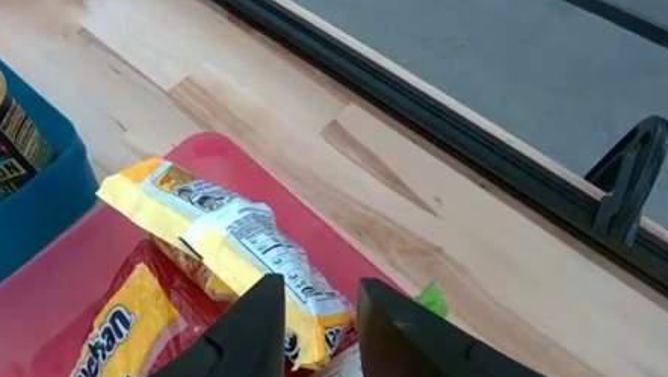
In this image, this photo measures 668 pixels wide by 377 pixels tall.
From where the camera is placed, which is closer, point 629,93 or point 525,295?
point 525,295

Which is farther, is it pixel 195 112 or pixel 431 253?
pixel 195 112

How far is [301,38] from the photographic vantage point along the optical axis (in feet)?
1.30

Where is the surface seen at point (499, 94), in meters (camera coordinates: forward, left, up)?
(1.537, -0.485, 0.276)

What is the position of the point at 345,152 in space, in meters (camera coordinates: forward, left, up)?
(0.364, -0.007, 0.026)

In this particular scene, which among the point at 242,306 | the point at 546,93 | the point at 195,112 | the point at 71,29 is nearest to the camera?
the point at 242,306

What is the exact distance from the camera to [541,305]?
1.036 ft

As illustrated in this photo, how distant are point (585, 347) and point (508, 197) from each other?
0.10m

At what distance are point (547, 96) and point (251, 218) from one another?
152.4 cm

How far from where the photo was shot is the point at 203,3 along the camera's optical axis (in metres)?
0.43

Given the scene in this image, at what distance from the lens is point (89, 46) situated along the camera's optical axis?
1.320ft

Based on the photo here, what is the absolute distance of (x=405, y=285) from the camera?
1.040 ft

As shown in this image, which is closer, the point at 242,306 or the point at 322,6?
the point at 242,306

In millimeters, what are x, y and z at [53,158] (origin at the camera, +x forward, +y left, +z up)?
(304, 183, 20)

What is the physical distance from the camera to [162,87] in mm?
385

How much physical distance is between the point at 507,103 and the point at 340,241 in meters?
1.38

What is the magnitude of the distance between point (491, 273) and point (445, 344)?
26.7cm

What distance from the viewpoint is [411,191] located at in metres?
0.35

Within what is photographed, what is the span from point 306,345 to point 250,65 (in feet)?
0.91

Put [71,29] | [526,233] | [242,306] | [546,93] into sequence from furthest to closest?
[546,93]
[71,29]
[526,233]
[242,306]

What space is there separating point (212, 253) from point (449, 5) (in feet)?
5.65

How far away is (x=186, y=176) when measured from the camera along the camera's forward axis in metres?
0.21

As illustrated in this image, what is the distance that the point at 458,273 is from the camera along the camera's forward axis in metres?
0.32
